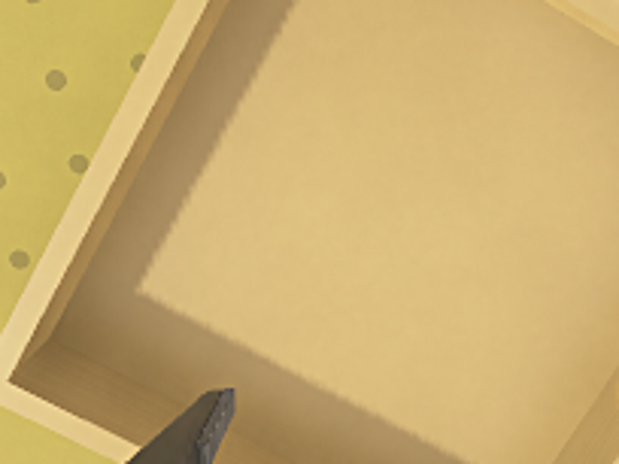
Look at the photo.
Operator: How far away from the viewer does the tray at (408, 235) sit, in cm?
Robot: Estimated at 28.2cm.
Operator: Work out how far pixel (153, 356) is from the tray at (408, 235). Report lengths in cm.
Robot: Somewhere around 9.7cm.
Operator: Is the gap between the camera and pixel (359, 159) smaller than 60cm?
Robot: yes
